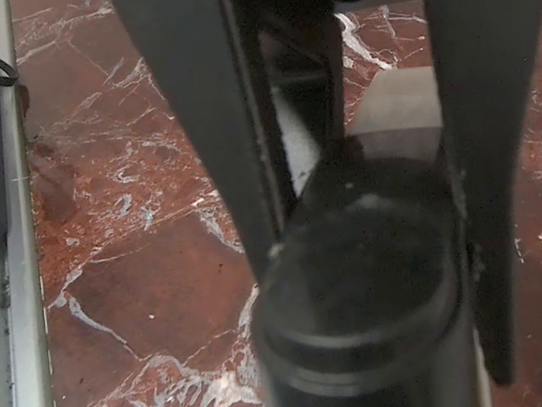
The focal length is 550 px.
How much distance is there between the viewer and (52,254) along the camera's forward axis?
0.338 m

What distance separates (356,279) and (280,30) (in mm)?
49

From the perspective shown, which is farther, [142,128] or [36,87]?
[36,87]

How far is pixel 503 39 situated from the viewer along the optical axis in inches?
2.73

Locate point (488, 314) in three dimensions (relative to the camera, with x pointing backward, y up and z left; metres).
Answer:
(-0.087, -0.017, -0.035)

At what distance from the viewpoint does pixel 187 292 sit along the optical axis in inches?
11.68

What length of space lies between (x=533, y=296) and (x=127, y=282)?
0.200 meters

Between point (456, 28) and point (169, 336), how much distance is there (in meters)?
0.236

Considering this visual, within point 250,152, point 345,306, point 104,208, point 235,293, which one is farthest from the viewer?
point 104,208

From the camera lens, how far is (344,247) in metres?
0.073

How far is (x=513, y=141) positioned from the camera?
0.243 feet

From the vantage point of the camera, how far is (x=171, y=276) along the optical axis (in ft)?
1.003

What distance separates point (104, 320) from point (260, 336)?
0.810 feet

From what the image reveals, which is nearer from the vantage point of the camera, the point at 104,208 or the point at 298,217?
the point at 298,217

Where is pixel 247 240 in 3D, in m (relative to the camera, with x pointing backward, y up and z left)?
(-0.094, -0.005, 0.003)

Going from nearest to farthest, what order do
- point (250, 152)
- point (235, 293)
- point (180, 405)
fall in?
point (250, 152) < point (180, 405) < point (235, 293)

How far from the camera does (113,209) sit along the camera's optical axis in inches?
13.67

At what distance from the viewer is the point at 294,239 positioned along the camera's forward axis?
78 millimetres

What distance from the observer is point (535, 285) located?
9.55 inches

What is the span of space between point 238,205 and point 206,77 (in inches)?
0.77

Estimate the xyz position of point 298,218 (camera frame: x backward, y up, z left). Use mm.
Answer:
(-82, -2, -5)

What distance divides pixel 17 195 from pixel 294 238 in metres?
0.333

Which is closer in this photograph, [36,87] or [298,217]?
[298,217]
